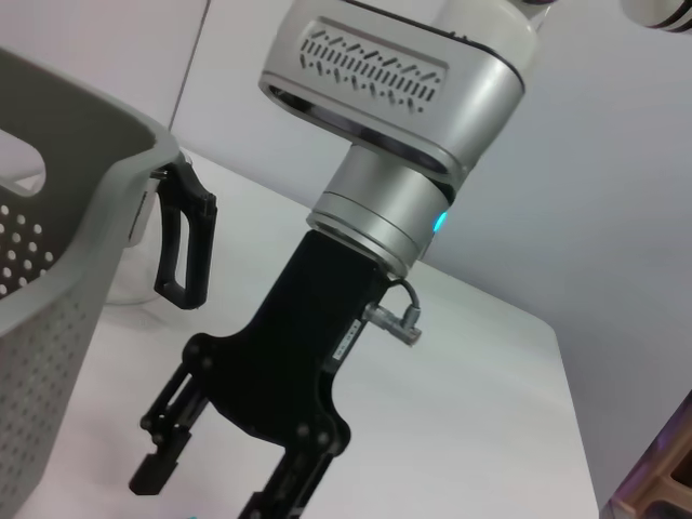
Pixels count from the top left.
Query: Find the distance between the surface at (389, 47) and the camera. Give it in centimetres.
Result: It's roughly 26.7 cm from the lens.
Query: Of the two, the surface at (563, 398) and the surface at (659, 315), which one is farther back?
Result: The surface at (659, 315).
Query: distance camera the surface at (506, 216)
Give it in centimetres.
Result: Its depth is about 89.1 cm.
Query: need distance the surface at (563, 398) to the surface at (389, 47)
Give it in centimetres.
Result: About 54.8 cm apart.
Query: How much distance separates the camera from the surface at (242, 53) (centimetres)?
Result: Maybe 86.6 cm.
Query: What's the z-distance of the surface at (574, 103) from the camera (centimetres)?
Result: Maybe 82.5 cm.
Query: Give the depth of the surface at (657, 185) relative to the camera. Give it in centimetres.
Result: About 84.6 cm.
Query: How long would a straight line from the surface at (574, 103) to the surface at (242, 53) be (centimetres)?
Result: Around 42.7 cm, point to point.
